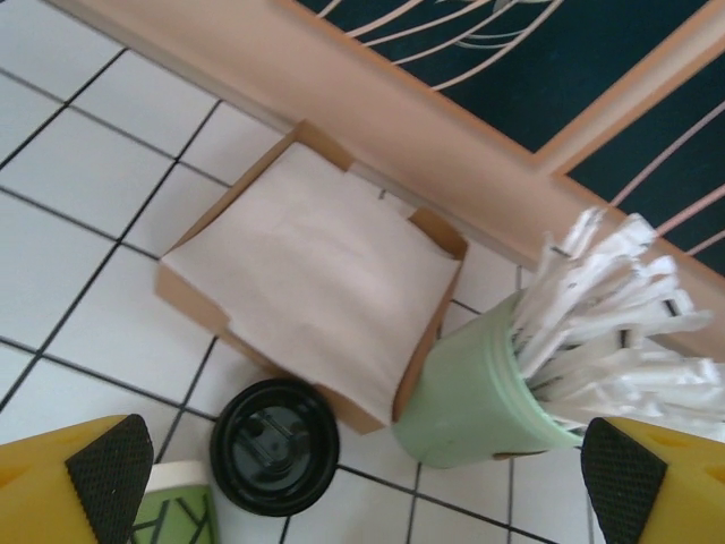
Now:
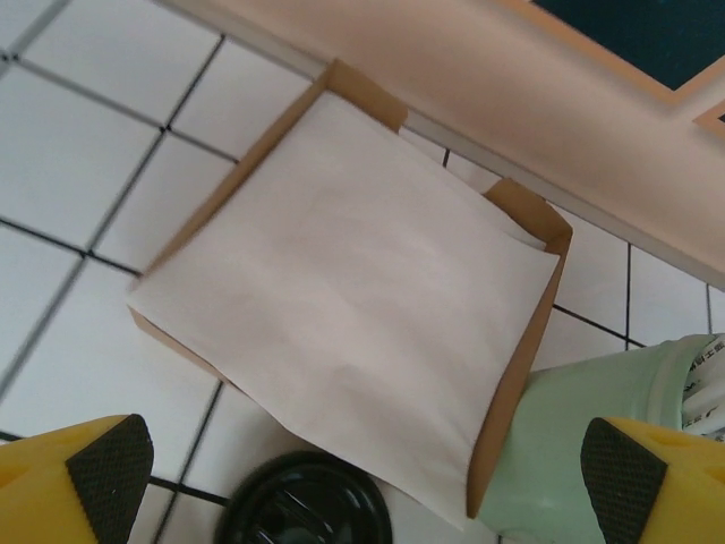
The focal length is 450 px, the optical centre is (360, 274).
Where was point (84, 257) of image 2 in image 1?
[117, 244]
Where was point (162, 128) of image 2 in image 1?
[175, 160]
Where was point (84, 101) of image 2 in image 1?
[119, 137]
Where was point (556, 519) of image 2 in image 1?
[449, 418]
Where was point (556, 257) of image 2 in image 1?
[457, 262]
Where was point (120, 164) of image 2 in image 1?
[144, 183]
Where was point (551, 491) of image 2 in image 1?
[445, 397]
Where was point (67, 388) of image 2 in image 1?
[103, 332]
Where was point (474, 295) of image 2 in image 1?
[399, 285]
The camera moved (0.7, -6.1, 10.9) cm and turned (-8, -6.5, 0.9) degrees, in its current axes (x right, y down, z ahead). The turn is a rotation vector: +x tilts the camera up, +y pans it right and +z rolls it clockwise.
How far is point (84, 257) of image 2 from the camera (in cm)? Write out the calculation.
Match in image 1: (117, 244)
Lens distortion: small
Without the rotation = (117, 244) rotated by (8, 6.5, -0.9) degrees = (175, 186)
Disparity in x = 175 - 84 = 91 px
Pixels from centre = 175 - 360 = -185 px
Depth = (focal length × move right - pixels from centre × move ahead) / disparity = (450 × 0.7 - (-185) × 10.9) / 91 = (315 - (-2016.5)) / 91 = 2331.5 / 91 = 25.6 cm
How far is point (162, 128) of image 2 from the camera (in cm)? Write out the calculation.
Match in image 1: (175, 160)
Lens distortion: small
Without the rotation = (175, 160) rotated by (8, 6.5, -0.9) degrees = (223, 99)
Disparity in x = 223 - 162 = 61 px
Pixels from centre = 223 - 360 = -137 px
Depth = (focal length × move right - pixels from centre × move ahead) / disparity = (450 × 0.7 - (-137) × 10.9) / 61 = (315 - (-1493.3)) / 61 = 1808.3 / 61 = 29.6 cm
